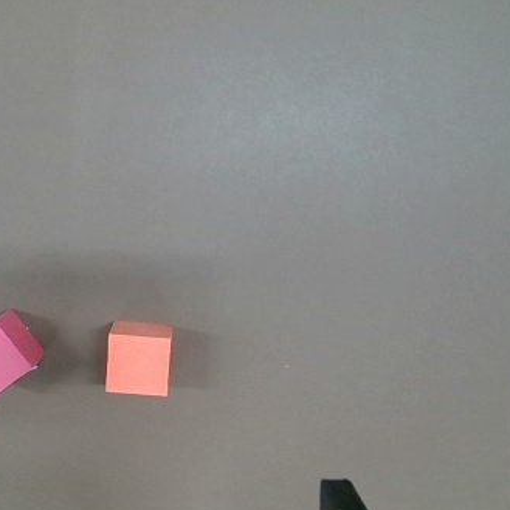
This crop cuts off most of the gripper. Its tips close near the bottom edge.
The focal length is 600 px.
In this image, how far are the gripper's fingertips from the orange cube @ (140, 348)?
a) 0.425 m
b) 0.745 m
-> a) 0.425 m
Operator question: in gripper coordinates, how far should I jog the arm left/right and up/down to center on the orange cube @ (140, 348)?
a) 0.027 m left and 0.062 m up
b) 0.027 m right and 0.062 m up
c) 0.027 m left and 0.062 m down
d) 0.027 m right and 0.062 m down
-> c) 0.027 m left and 0.062 m down
